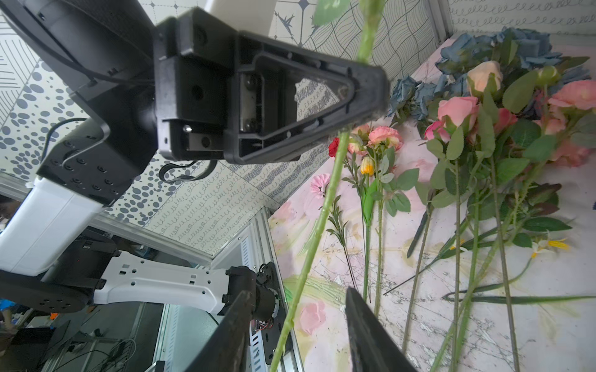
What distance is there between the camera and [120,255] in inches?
13.74

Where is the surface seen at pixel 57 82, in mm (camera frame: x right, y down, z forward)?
(-487, -189, 426)

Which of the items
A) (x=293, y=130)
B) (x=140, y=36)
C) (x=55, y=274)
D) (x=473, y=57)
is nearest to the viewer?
(x=293, y=130)

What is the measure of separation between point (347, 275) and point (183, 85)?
0.420 m

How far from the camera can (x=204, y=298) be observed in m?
0.371

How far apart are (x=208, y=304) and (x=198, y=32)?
405 millimetres

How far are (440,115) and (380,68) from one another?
0.352 meters

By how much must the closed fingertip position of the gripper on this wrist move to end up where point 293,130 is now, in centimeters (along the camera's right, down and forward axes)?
(-0.1, -7.5, 1.0)

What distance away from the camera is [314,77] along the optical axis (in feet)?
0.341

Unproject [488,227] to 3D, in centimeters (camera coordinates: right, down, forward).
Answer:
(29.0, 6.3, 31.2)

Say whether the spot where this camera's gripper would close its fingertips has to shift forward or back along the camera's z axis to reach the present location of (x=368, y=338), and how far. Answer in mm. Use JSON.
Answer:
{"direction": "back", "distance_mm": 27}

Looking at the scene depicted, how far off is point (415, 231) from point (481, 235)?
0.298 ft

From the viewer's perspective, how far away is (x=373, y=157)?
48.0 cm

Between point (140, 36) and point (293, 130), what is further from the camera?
point (140, 36)

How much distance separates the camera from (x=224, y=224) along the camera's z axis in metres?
0.732

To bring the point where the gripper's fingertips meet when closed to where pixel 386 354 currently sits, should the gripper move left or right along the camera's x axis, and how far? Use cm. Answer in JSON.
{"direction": "right", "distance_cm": 2.6}

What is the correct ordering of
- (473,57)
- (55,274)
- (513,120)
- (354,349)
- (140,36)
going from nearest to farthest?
(354,349) → (140,36) → (55,274) → (513,120) → (473,57)

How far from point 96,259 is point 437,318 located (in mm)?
520

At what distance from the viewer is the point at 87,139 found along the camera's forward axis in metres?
0.165

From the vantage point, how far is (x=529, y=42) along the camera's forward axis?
29.4 cm

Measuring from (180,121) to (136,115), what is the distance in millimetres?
93

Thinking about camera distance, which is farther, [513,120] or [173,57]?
[513,120]

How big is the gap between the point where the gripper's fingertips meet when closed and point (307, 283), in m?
0.415

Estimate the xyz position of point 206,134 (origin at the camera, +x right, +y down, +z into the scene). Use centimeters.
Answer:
(-4.8, -2.4, 11.4)

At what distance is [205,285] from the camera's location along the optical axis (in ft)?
1.244

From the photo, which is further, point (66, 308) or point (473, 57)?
point (473, 57)

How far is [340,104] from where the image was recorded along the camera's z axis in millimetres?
95
